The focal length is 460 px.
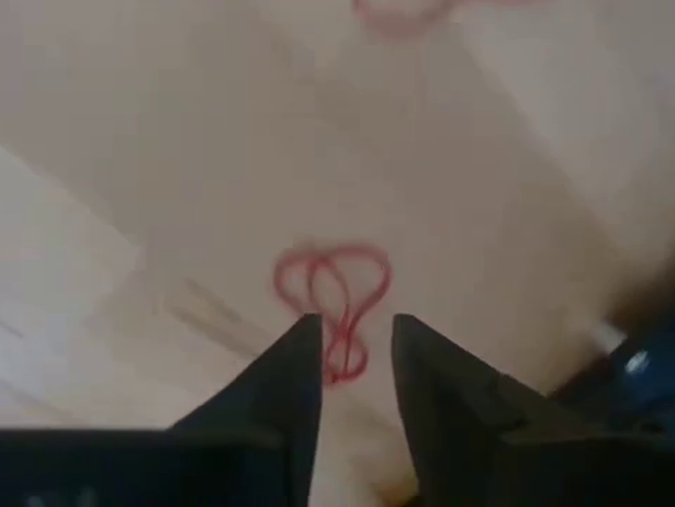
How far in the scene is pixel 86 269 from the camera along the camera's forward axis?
18.0 cm

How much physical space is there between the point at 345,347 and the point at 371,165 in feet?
0.288

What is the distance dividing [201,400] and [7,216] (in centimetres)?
11.7

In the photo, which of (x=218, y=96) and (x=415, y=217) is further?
(x=415, y=217)

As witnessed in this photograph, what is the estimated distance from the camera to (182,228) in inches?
7.04

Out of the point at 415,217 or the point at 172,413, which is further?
the point at 172,413

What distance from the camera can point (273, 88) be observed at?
0.162 metres

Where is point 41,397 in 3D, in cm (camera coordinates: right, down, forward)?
(-13.7, 6.7, 20.3)

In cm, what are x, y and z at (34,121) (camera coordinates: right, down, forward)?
(-10.6, -4.6, 15.3)

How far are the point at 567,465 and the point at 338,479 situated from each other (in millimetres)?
238

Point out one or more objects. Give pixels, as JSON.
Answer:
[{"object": "twisted red band", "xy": [336, 295]}]

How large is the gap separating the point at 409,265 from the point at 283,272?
5.6 centimetres

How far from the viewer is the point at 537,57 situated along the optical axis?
17.3cm

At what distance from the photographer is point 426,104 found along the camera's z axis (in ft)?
0.570

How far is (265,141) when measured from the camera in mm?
170

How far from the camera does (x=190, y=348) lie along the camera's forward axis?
204mm

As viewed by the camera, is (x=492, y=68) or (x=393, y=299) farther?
(x=393, y=299)

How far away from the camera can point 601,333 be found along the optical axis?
0.788ft
